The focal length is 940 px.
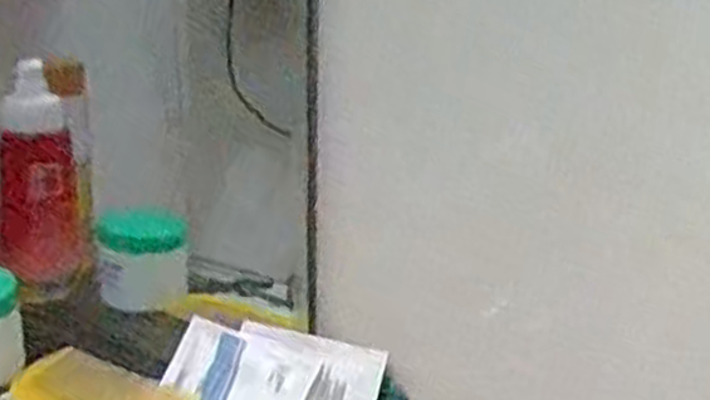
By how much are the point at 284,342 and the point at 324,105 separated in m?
0.121

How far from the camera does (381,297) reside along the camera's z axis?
0.462m

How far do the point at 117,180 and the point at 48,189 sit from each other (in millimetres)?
111

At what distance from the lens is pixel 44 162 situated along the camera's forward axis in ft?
1.978

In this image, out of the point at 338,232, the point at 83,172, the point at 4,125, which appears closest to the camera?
the point at 338,232

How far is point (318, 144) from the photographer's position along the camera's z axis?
45.3cm

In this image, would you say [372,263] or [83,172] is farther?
[83,172]

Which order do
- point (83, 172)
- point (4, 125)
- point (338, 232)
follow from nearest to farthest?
point (338, 232), point (4, 125), point (83, 172)

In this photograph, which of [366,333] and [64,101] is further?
[64,101]

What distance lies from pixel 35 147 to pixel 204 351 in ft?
0.643

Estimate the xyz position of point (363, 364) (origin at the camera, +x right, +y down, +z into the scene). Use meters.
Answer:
(0.004, 0.078, 0.450)

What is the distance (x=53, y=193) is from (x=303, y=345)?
0.233 m

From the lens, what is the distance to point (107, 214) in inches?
27.28

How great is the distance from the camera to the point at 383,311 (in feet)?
1.516

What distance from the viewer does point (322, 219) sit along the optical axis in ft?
1.512

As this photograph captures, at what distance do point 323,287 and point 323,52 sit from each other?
11.5 cm

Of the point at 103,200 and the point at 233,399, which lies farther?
the point at 103,200

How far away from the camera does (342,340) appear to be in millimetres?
468

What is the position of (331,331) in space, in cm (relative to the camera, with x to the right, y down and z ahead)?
(-1.2, 6.6, 47.0)

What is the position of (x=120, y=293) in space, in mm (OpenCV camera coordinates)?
(-154, 61, 620)

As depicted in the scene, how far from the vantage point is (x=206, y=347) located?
19.52 inches

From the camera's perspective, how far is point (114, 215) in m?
0.702
